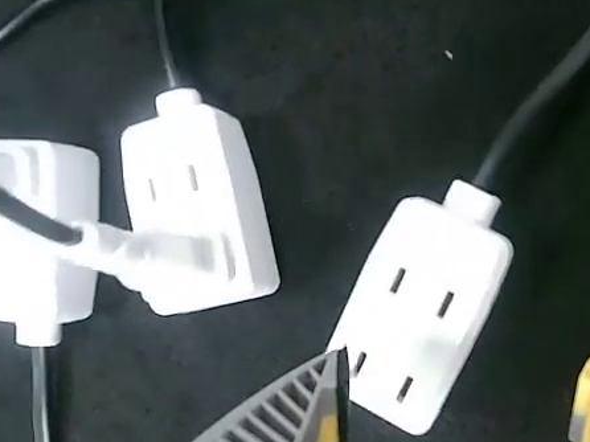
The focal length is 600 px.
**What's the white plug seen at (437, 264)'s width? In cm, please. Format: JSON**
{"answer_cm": 2.8}

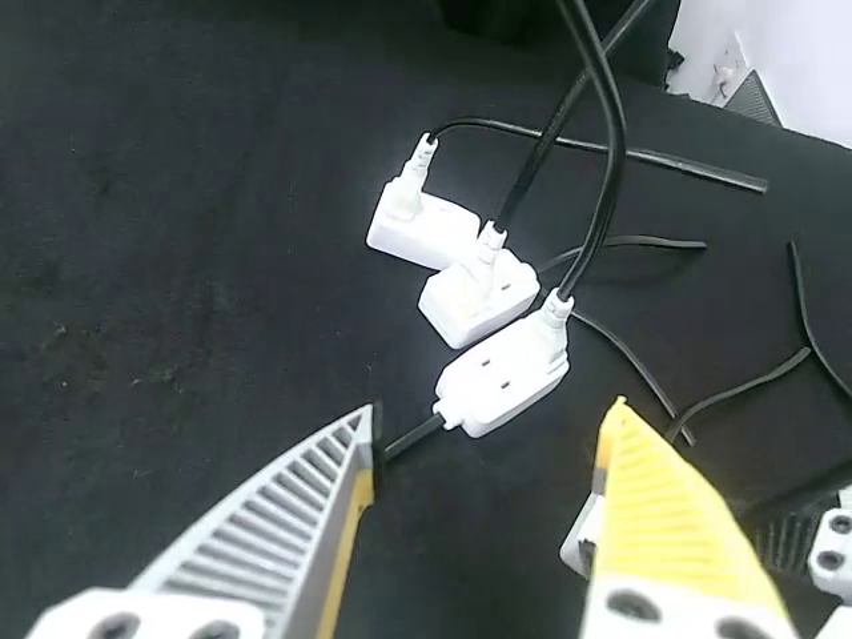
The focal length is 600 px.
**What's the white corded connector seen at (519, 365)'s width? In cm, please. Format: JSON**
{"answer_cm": 3.1}

